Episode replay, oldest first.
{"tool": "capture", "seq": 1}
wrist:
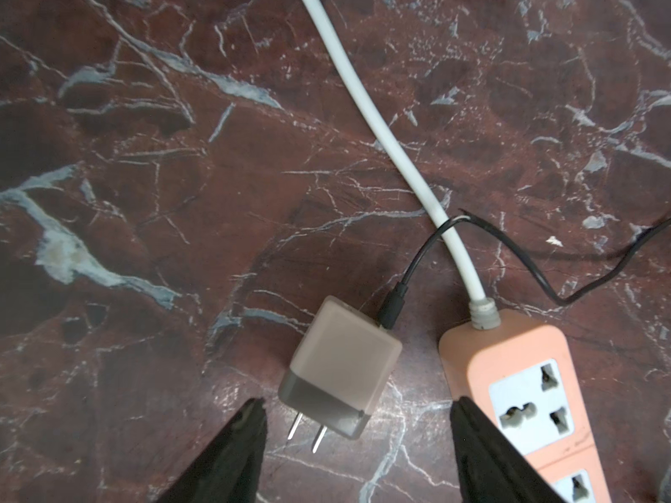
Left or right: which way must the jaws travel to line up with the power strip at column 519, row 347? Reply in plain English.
Confirmed: right.
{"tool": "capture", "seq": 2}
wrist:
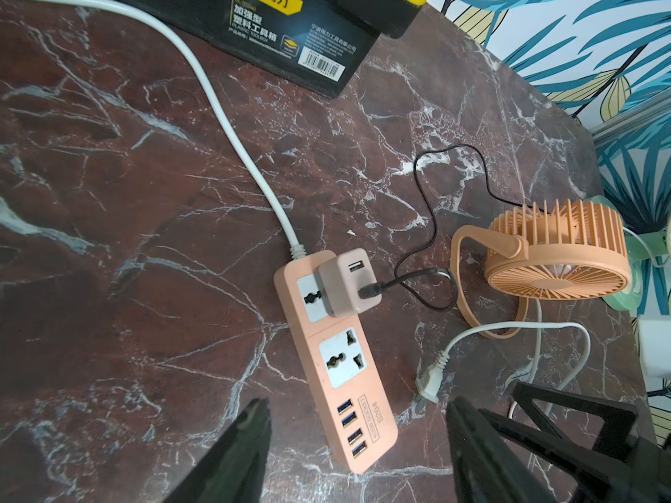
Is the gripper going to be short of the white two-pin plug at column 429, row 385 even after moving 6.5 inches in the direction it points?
No.
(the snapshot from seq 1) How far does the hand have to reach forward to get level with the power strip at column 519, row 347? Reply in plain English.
1.2 inches ahead.
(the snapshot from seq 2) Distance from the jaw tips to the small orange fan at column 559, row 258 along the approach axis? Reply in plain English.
6.5 inches from the fingertips.
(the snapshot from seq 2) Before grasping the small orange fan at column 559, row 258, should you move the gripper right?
Yes.
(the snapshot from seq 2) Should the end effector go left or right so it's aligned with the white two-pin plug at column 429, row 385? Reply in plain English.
My answer: right.
